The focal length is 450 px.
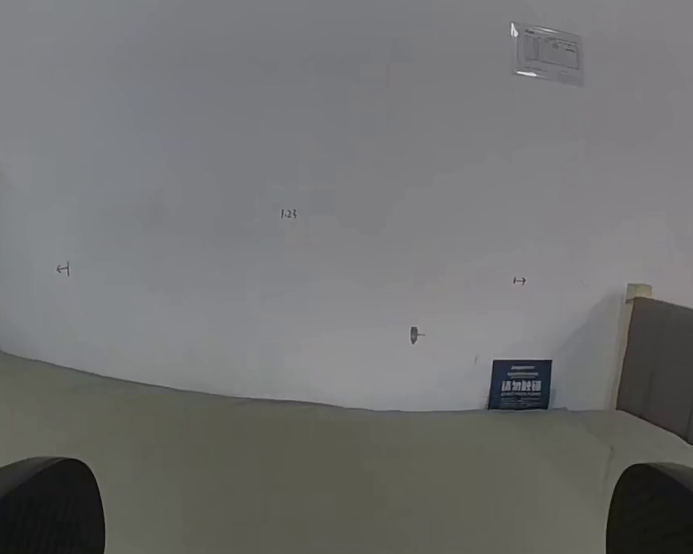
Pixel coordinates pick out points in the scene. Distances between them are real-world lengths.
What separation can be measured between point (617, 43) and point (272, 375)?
4.542 ft

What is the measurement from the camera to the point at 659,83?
42.83 inches

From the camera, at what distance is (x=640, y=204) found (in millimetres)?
1126

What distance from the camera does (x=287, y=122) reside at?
1092mm

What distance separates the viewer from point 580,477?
0.732m

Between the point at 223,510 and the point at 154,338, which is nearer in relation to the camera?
the point at 223,510

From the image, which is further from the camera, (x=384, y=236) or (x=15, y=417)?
(x=384, y=236)

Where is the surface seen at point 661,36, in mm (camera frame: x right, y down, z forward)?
(1005, -751, 1070)

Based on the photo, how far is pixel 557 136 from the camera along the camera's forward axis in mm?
1104

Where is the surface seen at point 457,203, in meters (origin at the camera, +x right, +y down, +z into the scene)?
(0.283, -0.186, 1.120)

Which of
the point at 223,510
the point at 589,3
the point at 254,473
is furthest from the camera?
the point at 589,3

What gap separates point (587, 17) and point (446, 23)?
1.489 ft

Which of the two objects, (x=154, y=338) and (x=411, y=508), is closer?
(x=411, y=508)

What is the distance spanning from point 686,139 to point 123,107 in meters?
1.676

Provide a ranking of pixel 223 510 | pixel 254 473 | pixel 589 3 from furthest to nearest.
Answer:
pixel 589 3 → pixel 254 473 → pixel 223 510

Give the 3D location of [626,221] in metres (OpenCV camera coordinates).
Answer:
(0.801, -0.147, 1.130)

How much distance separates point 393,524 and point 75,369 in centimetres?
96.6

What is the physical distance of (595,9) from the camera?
1062 mm

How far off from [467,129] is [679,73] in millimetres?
794

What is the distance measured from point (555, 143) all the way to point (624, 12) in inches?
21.16

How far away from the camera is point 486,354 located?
1.159m

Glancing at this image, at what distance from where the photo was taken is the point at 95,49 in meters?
1.057

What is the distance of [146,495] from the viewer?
610 mm
